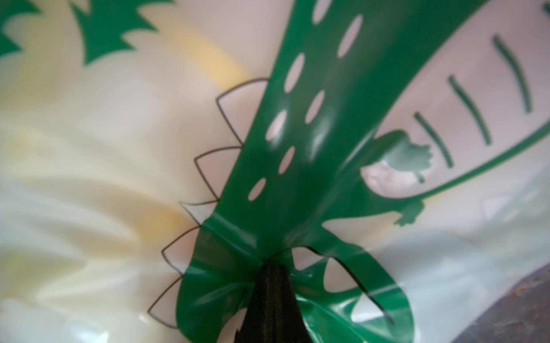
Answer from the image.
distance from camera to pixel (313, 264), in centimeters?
Depth: 10.5 centimeters.
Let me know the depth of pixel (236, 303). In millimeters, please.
Maybe 106 millimeters.
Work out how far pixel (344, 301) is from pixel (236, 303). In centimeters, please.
Estimated: 6.2 centimeters.
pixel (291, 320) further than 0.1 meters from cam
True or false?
False
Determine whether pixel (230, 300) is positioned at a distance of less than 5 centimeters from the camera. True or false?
False
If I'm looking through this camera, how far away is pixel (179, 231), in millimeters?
Depth: 97 millimeters.
